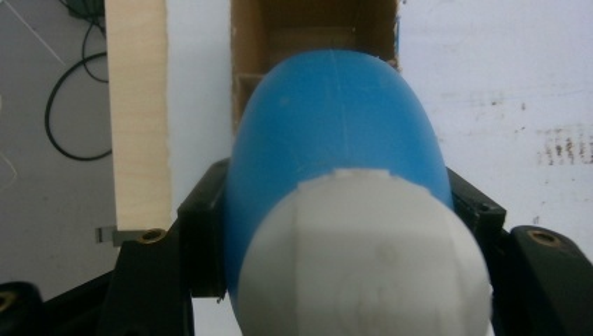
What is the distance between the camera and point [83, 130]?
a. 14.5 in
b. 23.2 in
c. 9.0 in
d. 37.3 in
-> d
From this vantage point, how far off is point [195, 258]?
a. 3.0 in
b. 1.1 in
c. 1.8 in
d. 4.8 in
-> a
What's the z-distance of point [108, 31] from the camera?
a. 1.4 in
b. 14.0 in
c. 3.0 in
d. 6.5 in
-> b
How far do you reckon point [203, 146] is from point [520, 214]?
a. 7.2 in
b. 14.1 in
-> b
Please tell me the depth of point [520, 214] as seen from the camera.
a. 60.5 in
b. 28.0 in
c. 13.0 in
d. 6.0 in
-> c
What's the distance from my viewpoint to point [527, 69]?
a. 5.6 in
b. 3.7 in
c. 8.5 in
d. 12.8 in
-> d
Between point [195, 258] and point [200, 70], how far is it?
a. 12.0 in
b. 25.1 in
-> a
